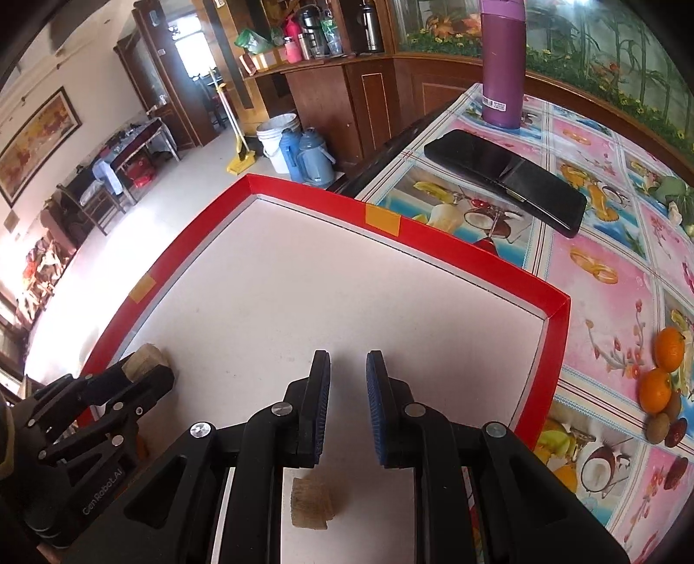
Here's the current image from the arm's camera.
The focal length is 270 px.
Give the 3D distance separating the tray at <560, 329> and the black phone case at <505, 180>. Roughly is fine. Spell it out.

One hundred fifty-three millimetres.

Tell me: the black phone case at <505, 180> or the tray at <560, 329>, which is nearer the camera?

The tray.

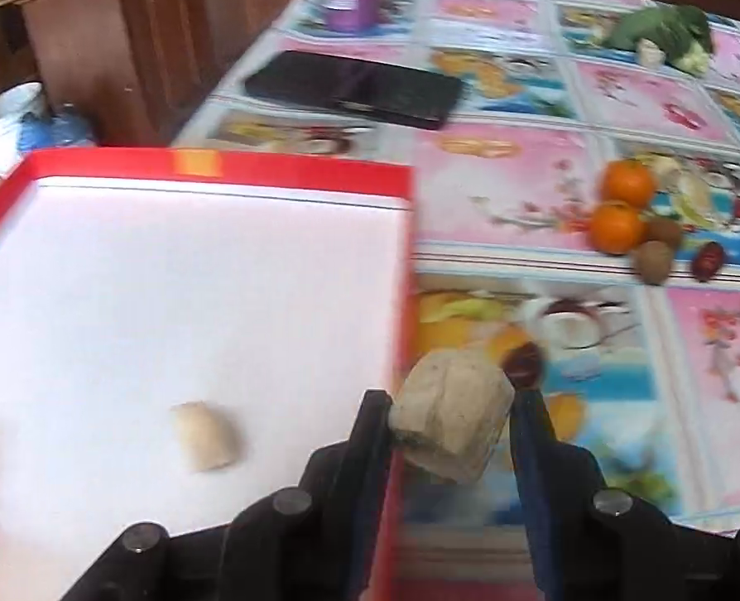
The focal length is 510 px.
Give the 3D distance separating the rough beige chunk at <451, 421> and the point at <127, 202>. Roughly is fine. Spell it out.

Two hundred fifty-four millimetres.

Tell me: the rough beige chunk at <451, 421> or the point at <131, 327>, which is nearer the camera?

The rough beige chunk at <451, 421>.

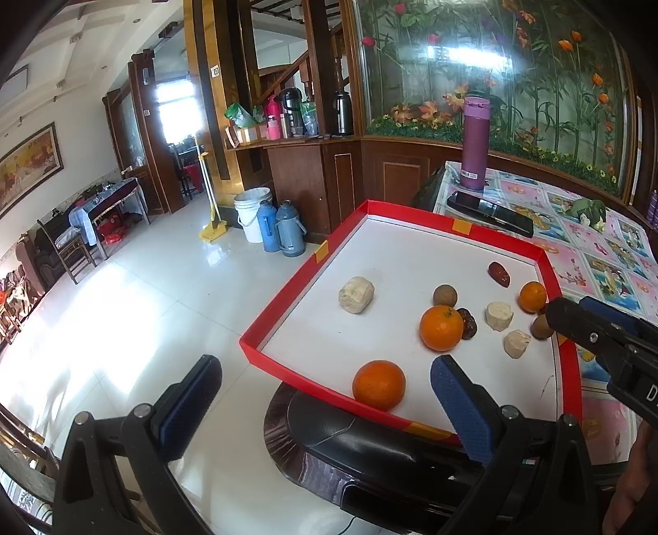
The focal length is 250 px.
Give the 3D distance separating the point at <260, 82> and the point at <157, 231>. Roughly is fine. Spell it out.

Two thousand thirty-nine millimetres.

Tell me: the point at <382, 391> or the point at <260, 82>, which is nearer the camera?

The point at <382, 391>.

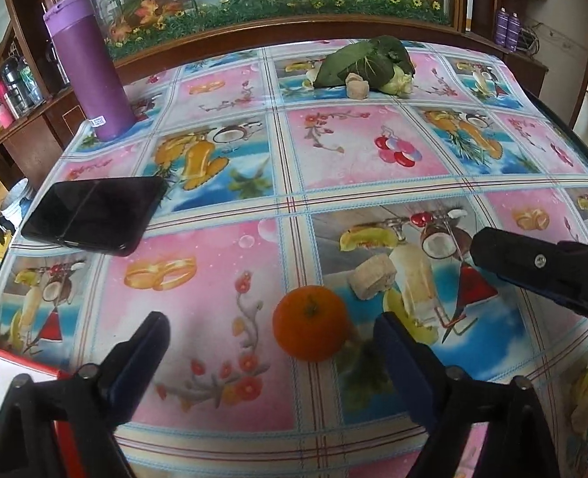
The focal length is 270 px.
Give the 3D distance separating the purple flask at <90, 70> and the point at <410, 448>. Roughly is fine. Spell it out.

Four hundred forty millimetres.

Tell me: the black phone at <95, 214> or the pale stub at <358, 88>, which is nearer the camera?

The black phone.

